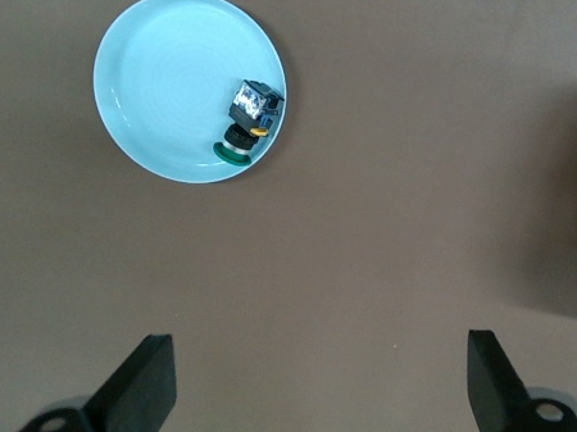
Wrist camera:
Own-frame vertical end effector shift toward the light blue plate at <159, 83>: up
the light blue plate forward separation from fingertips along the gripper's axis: 33.5 centimeters
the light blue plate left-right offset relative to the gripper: left: 18.4 centimeters
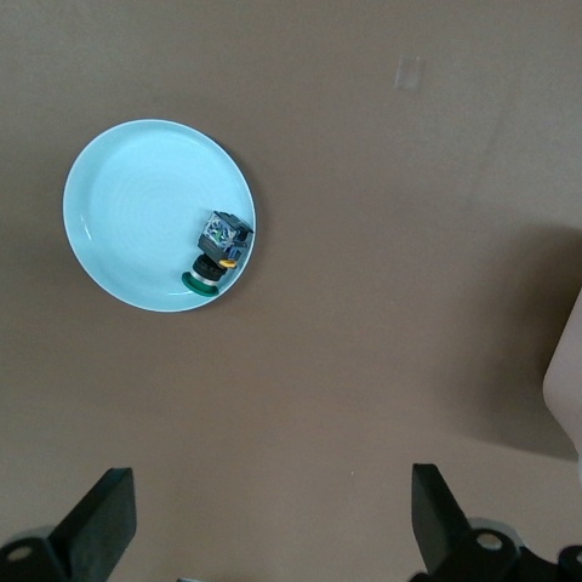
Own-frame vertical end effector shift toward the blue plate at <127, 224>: up
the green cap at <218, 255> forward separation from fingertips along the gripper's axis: 28.5 centimeters
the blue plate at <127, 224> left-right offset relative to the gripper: left: 16.8 centimeters
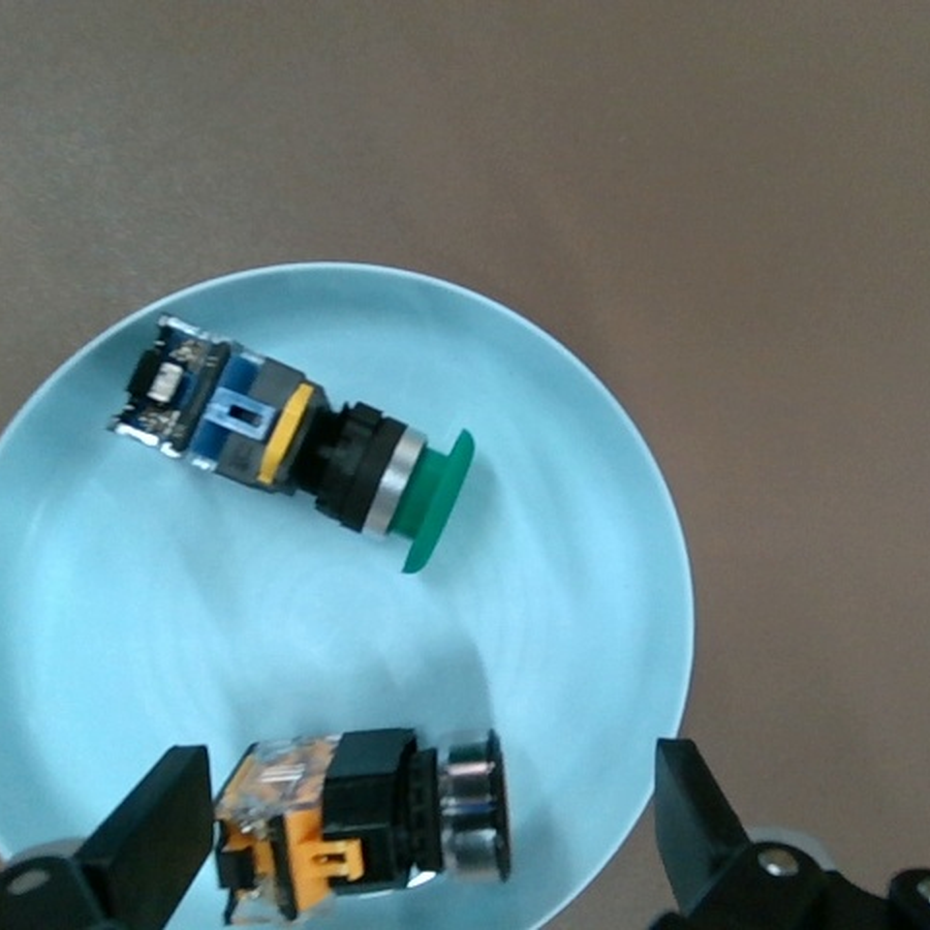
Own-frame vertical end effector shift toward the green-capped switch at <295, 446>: up
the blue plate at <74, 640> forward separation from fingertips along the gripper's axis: 3.1 centimeters
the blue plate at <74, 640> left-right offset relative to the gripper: left: 9.7 centimeters
